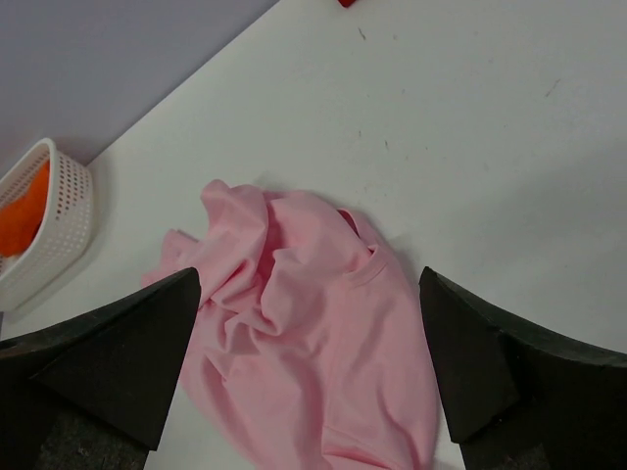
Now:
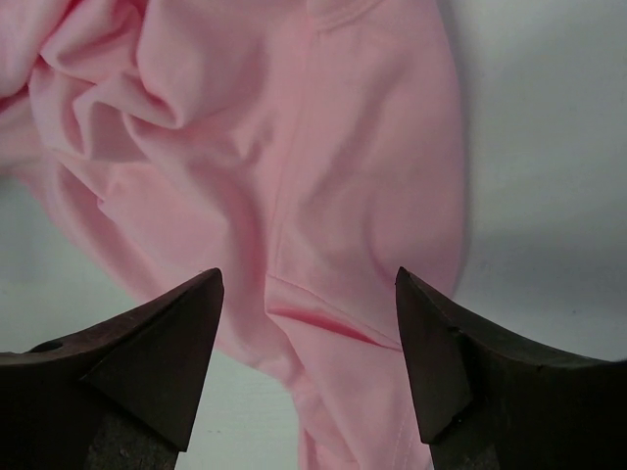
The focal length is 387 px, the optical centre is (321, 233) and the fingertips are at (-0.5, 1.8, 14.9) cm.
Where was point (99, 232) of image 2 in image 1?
[219, 400]
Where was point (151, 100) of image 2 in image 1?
[265, 320]
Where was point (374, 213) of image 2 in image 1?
[384, 383]
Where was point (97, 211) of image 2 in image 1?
[221, 386]
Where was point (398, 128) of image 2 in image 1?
[391, 335]
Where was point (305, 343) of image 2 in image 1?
out of view
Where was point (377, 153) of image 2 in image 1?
[382, 348]
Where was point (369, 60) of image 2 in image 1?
[374, 301]
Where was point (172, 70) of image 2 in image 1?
[278, 306]
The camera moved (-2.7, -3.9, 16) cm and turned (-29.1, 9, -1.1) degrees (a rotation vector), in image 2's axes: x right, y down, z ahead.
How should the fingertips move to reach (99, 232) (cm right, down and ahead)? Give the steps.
In image 1: (219, 400)
Lens distortion: small
With the camera's turn undone = (219, 400) rotated by (29.1, -9, 1.1) degrees = (159, 194)
Parallax in x = 159 − 99 = 60 px
Pixels from centre = 159 − 321 = -162 px
Depth = (focal length × move right − pixels from centre × move ahead) ÷ parallax = (387 × (-2.7) − (-162) × 16) ÷ 60 = (-1044.9 − (-2592)) ÷ 60 = 1547.1 ÷ 60 = 25.8 cm
Right of the camera ≈ -15.0 cm
Down from the camera ≈ 0.0 cm
Offset = (right, down, depth) − fingertips = (-15.0, 0.0, 25.8) − (-0.5, 1.8, 14.9) = (-14.5, -1.8, 10.9) cm
Between the fingers? no
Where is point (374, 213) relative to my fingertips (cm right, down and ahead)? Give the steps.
In image 1: (384, 383)
Lens distortion: small
With the camera's turn undone = (384, 383) rotated by (29.1, -9, 1.1) degrees = (319, 179)
Parallax in x = 319 − 374 = -55 px
Pixels from centre = 319 − 321 = -2 px
Depth = (focal length × move right − pixels from centre × move ahead) ÷ parallax = (387 × (-2.7) − (-2) × 16) ÷ (-55) = (-1044.9 − (-32)) ÷ (-55) = -1012.9 ÷ (-55) = 18.4 cm
Right of the camera = (x − centre x) × depth ÷ focal length = (374 − 321) × 18.4 ÷ 387 = 2.5 cm
Down from the camera = (y − centre y) × depth ÷ focal length = (213 − 233) × 18.4 ÷ 387 = -1.0 cm
Offset = (right, down, depth) − fingertips = (2.5, -1.0, 18.4) − (-0.5, 1.8, 14.9) = (3.0, -2.8, 3.5) cm
Between the fingers? no
